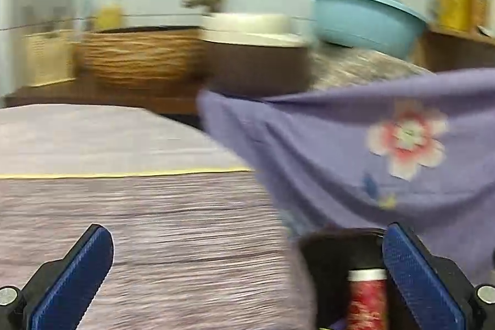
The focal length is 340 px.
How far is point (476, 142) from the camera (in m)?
0.517
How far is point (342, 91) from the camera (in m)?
0.632
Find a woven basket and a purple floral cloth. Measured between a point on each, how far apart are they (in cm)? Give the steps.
Woven basket: pixel (150, 56), depth ≈ 75.6 cm
Purple floral cloth: pixel (477, 158), depth ≈ 51.2 cm
Difference in the image plane ≈ 68.4 cm
Depth difference = 75.6 - 51.2 = 24.4 cm
Straight-line distance = √(difference in the image plane² + depth difference²) = √(68.4² + 24.4²) = 72.6 cm
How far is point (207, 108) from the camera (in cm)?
73.2
